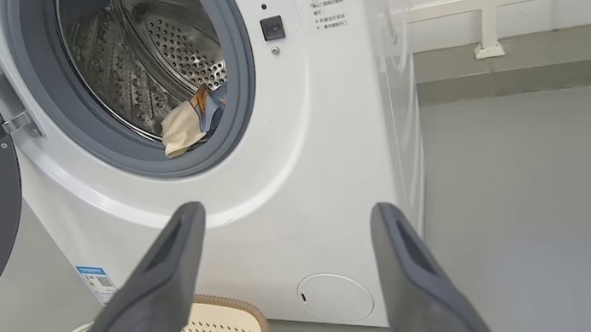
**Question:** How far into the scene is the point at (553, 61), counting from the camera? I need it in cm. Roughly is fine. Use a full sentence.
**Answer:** The point at (553, 61) has a depth from the camera of 98 cm.

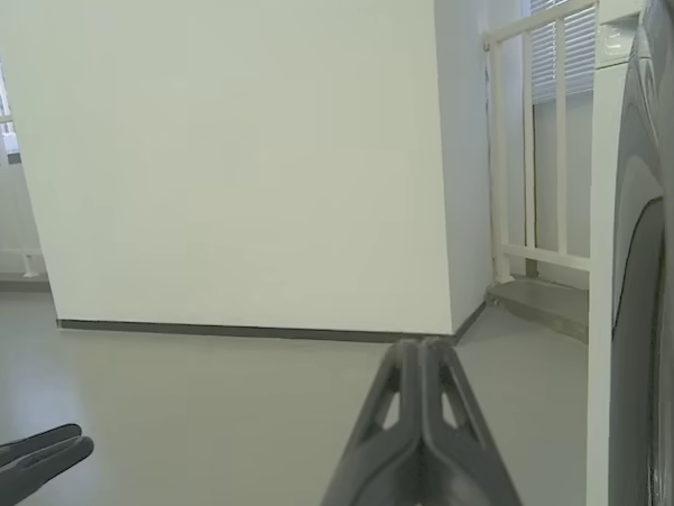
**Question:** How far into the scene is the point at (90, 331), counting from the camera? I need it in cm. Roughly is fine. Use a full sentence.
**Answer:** The point at (90, 331) has a depth from the camera of 218 cm.

